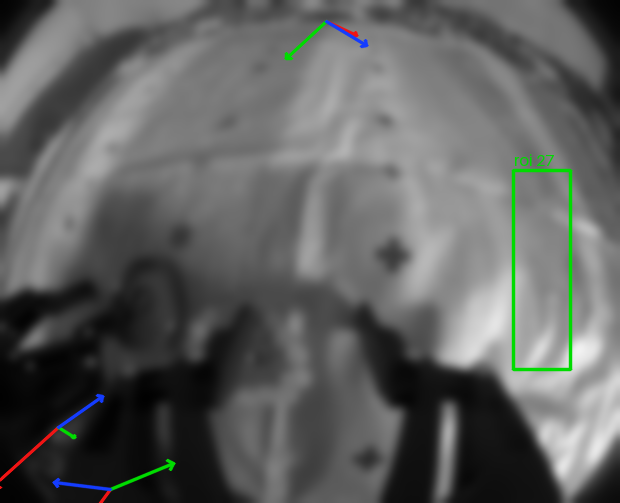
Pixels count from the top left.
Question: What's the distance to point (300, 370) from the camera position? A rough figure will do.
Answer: ~11 cm

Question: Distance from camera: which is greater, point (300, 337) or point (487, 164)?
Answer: point (487, 164)

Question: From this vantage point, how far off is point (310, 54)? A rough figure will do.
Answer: ~23 cm

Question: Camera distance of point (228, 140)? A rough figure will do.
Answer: ~17 cm

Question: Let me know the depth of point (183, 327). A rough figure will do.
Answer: ~13 cm

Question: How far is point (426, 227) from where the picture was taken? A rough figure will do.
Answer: ~13 cm

